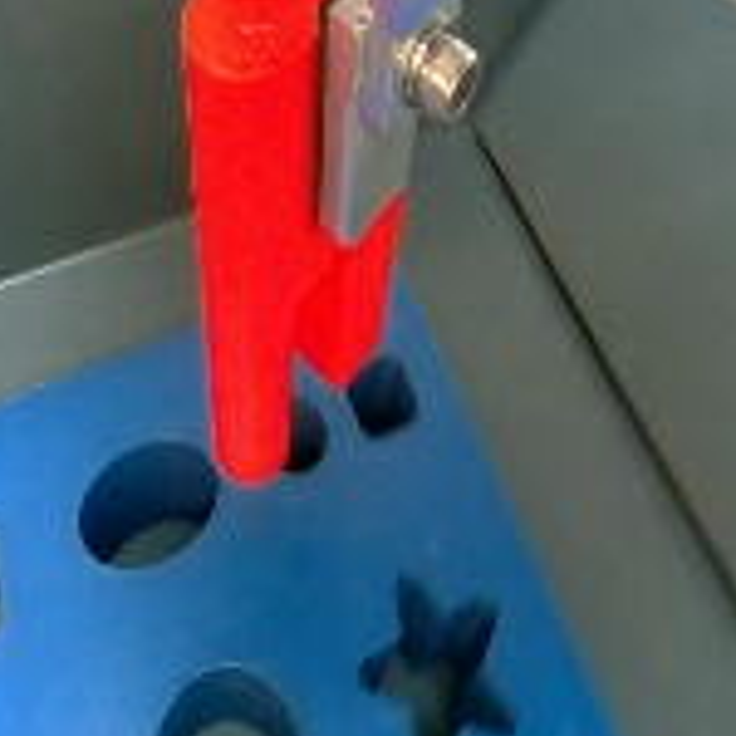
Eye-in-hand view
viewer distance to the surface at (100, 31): 295 millimeters
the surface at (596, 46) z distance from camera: 367 millimeters
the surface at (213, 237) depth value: 141 millimeters
